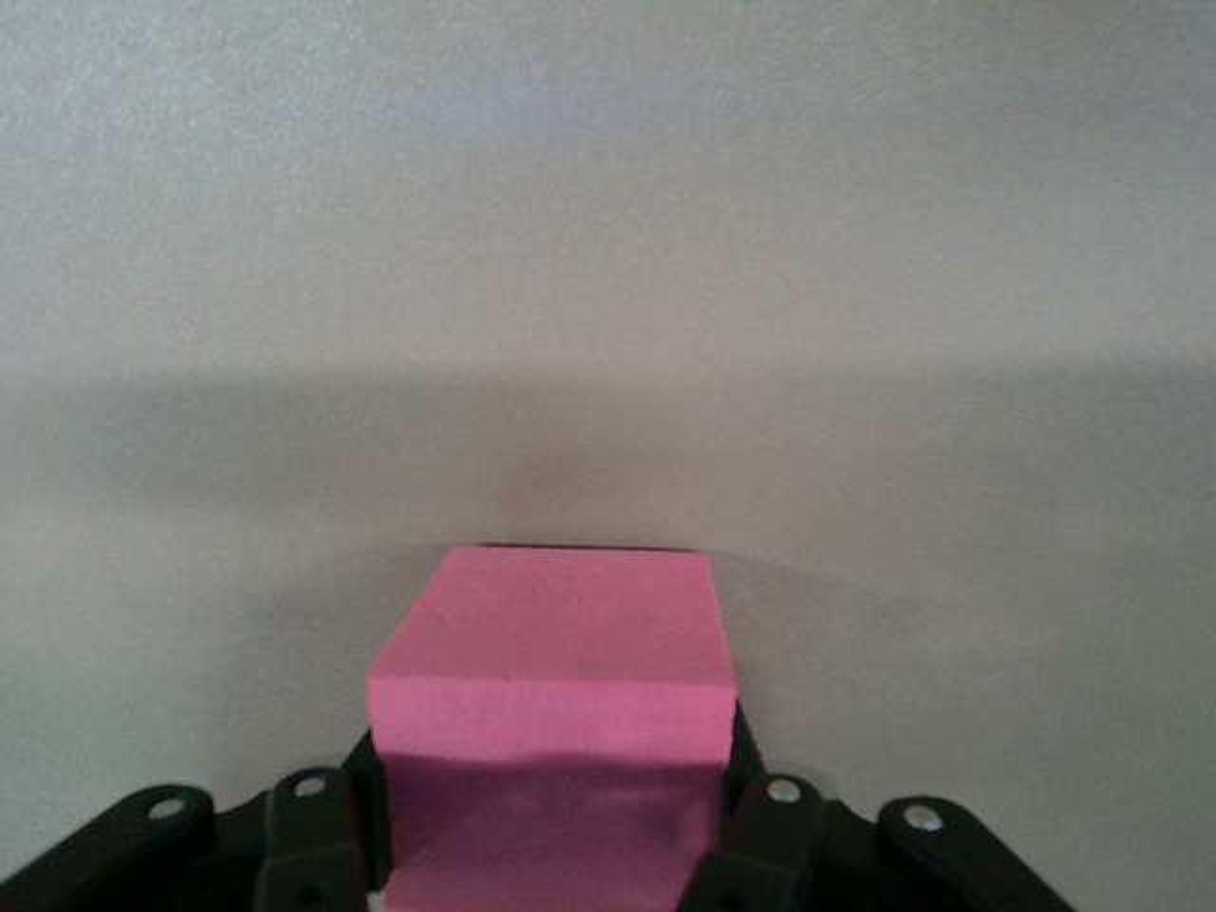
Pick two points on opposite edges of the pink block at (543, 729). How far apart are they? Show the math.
Physical size: about 5.6 cm
Opposite edges: (373, 729), (730, 729)
Size in the image = 730 - 373 = 357 px
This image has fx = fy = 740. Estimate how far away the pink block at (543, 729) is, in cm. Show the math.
Distance from the camera = focal length * physical size / size in the image = 740 * 5.6 / 357 = 11.6 cm
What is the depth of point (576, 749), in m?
0.114
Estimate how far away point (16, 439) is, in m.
0.175
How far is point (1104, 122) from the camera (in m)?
0.142
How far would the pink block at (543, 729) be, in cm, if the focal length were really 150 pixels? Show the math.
Distance from the camera = focal length * physical size / size in the image = 150 * 5.6 / 357 = 2.4 cm
